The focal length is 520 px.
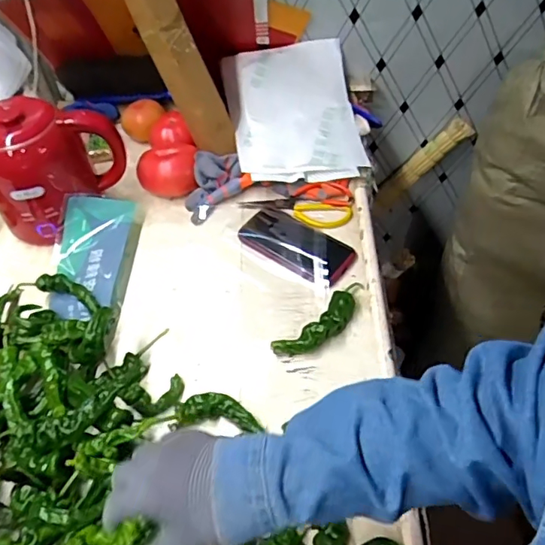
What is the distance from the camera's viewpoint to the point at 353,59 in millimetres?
968

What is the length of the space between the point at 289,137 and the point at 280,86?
0.14 meters

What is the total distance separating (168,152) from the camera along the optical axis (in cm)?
83.7

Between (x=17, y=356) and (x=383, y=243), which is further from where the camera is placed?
(x=383, y=243)

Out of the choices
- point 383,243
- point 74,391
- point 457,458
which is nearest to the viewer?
point 457,458

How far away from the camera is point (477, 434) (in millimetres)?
352

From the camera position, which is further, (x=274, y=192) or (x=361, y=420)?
(x=274, y=192)

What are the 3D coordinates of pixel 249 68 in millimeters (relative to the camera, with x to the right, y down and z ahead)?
(-43, -381, 934)

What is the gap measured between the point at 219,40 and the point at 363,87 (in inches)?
11.28

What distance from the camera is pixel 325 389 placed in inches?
24.64

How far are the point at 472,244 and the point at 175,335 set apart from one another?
65.5 centimetres

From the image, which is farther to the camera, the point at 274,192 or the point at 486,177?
the point at 486,177

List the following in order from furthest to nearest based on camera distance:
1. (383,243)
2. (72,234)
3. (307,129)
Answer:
(383,243) → (307,129) → (72,234)

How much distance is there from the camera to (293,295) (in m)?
0.70

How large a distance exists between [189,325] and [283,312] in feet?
0.41

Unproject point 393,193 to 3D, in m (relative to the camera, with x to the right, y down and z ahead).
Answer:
(0.287, -0.189, 1.210)

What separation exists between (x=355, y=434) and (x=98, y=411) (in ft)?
0.96

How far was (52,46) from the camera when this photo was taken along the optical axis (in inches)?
36.31

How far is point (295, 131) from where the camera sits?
0.87m

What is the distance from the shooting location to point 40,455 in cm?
54.7

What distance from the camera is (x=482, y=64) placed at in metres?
0.95

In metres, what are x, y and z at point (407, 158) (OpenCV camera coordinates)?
(0.302, -0.257, 1.141)

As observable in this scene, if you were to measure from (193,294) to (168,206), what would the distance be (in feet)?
0.62
